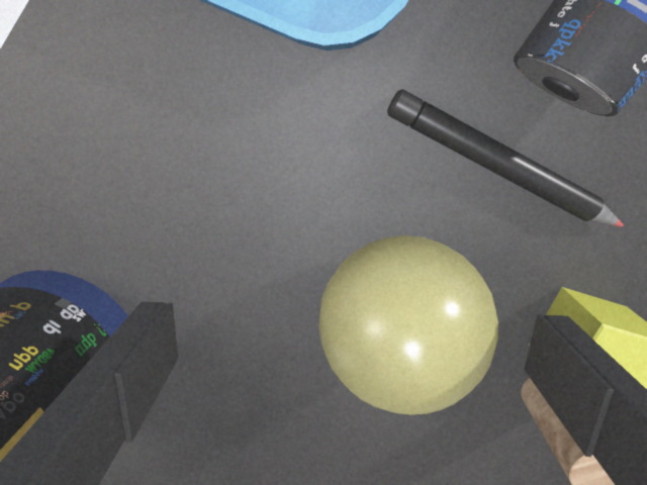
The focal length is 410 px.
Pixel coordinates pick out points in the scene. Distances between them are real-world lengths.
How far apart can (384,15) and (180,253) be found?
0.110m

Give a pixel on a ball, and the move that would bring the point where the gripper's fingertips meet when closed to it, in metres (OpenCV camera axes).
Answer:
(408,324), offset (0.014, -0.005, -0.009)

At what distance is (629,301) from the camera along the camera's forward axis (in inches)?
6.40

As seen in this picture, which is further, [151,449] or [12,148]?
[151,449]

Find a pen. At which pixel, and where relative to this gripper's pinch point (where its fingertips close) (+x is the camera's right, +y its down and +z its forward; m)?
[498, 158], offset (0.049, -0.055, 0.017)

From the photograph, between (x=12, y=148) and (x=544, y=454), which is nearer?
(x=12, y=148)

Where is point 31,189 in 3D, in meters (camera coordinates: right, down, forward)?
(-0.109, -0.020, 0.155)

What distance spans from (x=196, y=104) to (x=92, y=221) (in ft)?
0.204

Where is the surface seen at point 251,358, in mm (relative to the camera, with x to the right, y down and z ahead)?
(-31, 50, 179)

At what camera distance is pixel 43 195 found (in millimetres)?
156

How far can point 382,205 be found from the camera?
15.2 centimetres

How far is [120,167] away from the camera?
151 millimetres

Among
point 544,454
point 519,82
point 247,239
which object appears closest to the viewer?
point 519,82

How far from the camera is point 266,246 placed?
160 millimetres

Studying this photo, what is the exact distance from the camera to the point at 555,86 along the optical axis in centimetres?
11.9

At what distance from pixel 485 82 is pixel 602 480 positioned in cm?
14.1

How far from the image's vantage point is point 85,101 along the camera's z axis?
0.469 feet

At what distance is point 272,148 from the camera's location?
5.76 inches
